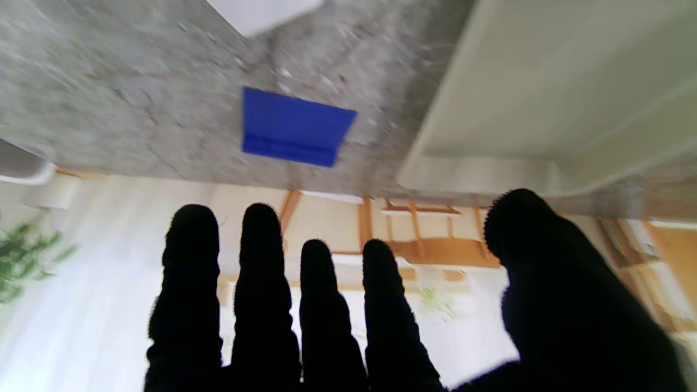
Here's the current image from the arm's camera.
> How far would I have to move to get from the spot at (418, 100) to the spot at (191, 79) in a straight line? Use centimeters.
20.6 cm
> From the camera, how far is the spot at (653, 57)? Use centimeters.
20.5 cm
> So how far away from us is the spot at (667, 246) in this picture? Use centimeters.
58.1 cm
> In this picture, how far from the camera is the spot at (191, 79)? Use centimeters.
26.4 cm
> What's farther from the viewpoint: the spot at (156, 242) or the spot at (418, 100)?
the spot at (156, 242)
> What depth would a depth sensor at the camera report for the spot at (361, 262)? Use centimeters.
52.2 cm
> Camera distance of the spot at (159, 139)? Use centimeters.
38.6 cm
> how far away is the spot at (159, 139) from the spot at (667, 246)
Use centimeters.
92.6 cm
